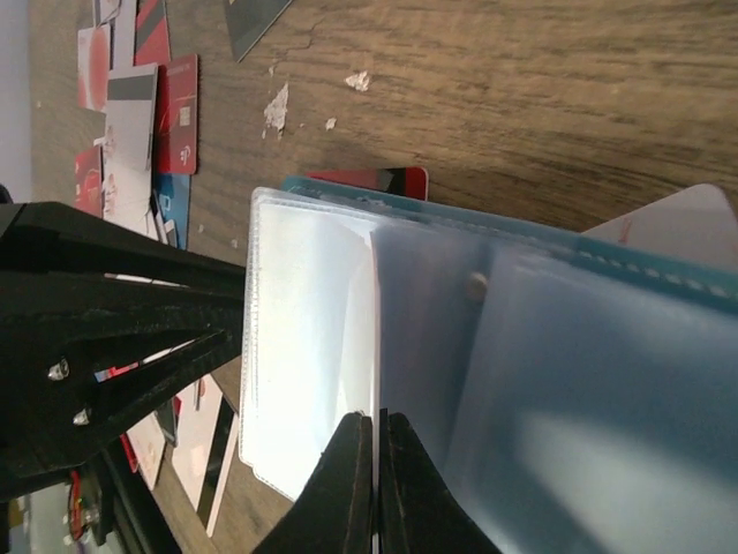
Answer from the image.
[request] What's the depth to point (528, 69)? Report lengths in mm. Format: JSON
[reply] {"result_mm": 95}
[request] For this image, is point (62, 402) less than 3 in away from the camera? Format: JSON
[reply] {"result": false}
